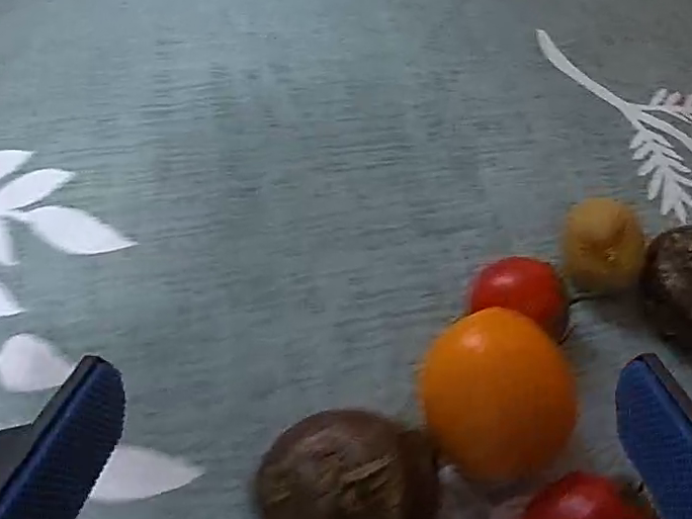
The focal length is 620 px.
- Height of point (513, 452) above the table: 0.020 m
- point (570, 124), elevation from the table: 0.000 m
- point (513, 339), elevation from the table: 0.032 m
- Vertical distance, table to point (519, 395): 0.028 m
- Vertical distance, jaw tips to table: 0.032 m
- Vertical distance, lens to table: 0.153 m
